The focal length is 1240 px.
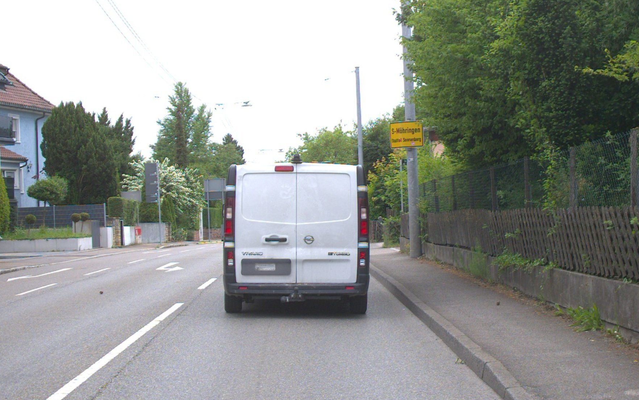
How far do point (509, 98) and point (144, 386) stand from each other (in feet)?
29.1

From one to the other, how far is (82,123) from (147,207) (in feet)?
17.8

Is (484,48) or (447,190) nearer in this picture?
(484,48)

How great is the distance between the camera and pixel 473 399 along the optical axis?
31.1 feet

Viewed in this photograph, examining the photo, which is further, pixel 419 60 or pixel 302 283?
pixel 419 60

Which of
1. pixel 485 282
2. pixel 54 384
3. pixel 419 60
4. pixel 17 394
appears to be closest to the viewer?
pixel 17 394

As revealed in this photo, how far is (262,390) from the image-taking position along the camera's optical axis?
9782 mm

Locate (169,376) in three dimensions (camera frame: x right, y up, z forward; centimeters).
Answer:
(-127, -148, 1053)

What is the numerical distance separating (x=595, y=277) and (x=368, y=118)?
4878cm

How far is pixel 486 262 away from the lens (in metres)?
19.5

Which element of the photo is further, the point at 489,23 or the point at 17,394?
the point at 489,23

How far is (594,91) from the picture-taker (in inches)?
596

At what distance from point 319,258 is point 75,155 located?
50643mm

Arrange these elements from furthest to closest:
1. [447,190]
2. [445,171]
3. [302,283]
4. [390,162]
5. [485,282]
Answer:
[390,162]
[445,171]
[447,190]
[485,282]
[302,283]

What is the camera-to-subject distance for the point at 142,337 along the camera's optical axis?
13.3m

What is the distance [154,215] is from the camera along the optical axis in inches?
3076

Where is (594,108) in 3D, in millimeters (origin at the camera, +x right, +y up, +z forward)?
(3329, 1102, 15083)

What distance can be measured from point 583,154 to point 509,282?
454 cm

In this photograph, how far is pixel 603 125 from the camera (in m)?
15.5

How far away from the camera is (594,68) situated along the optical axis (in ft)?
48.7

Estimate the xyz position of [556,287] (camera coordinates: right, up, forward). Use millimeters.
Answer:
(2746, -1007, 14456)

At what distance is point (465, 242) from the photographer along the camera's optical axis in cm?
2328

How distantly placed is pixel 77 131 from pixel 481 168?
43.5 meters
